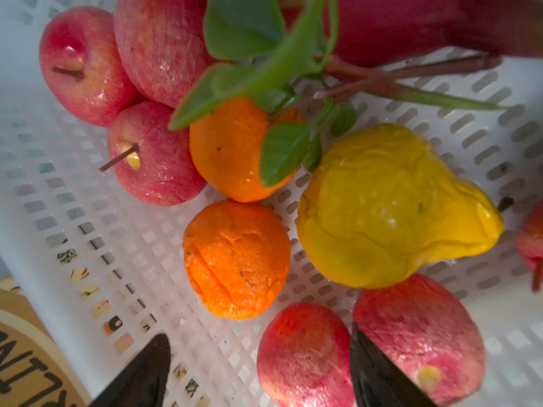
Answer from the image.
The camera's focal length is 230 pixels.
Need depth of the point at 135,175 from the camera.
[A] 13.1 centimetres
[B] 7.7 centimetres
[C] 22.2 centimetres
[A]
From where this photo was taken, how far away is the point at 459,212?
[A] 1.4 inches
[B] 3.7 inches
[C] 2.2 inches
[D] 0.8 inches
[B]
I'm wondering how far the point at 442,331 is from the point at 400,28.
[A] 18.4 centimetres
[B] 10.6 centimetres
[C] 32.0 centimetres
[B]
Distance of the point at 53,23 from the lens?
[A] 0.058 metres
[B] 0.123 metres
[B]
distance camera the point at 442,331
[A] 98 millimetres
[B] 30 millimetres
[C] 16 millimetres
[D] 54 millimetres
[A]
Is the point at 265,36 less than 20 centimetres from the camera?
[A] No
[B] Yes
[B]
